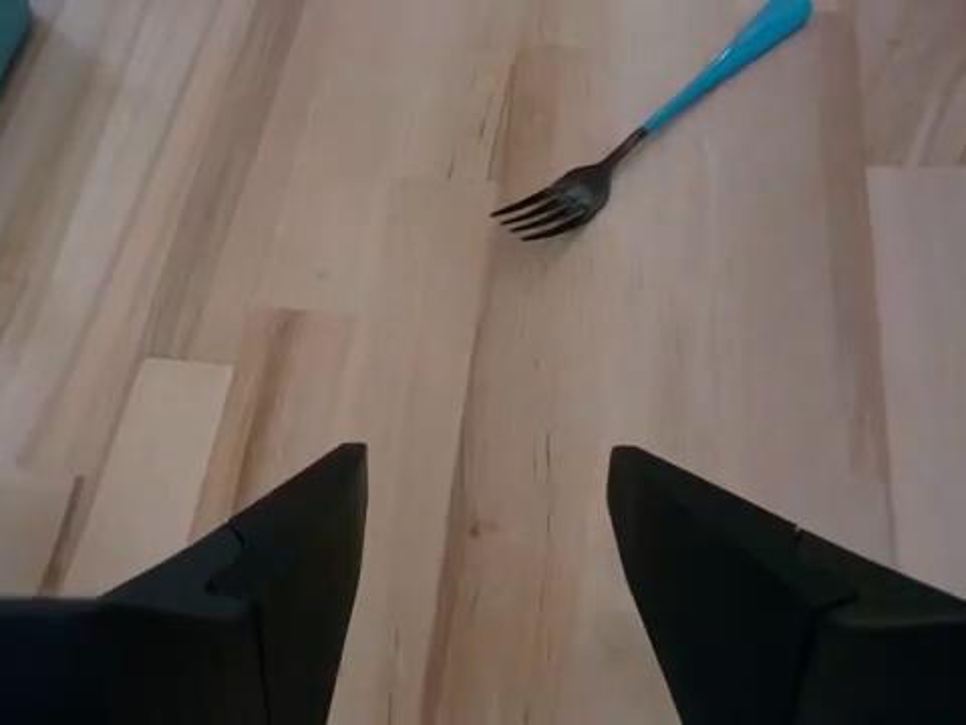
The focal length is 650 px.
(1) How far away from the fingertips is the light blue handle at [771, 33] (centimetres)?
Solution: From the fingertips, the distance to the light blue handle at [771, 33] comes to 26.2 cm.
(2) Relative to the gripper's current aim, how far over and up or down is the fork at [566, 204] (centimetres)?
Solution: The planar move that aligns the end effector with the fork at [566, 204] is 4.0 cm to the right and 2.9 cm up.
(3) Depth reading at the fork at [566, 204] (centimetres)?
Solution: Relative to the camera, the fork at [566, 204] sits at a depth of 25.6 cm.
